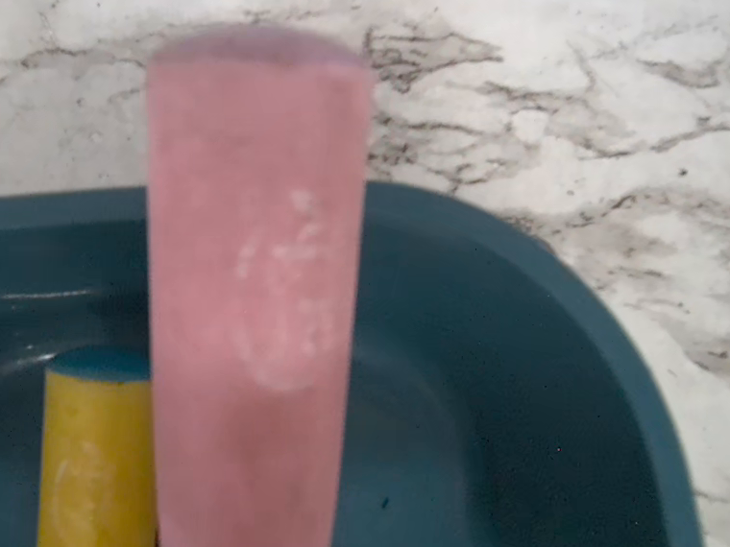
| the yellow handle at (90, 500) depth estimate | 4.6 in |
| measured depth of the spot at (556, 480) | 5.3 in |
| camera-to-spot at (455, 498) distance | 6.4 in |
| the spot at (116, 164) or the spot at (514, 97) in front | The spot at (116, 164) |
| viewer distance to the spot at (389, 142) | 7.3 in |
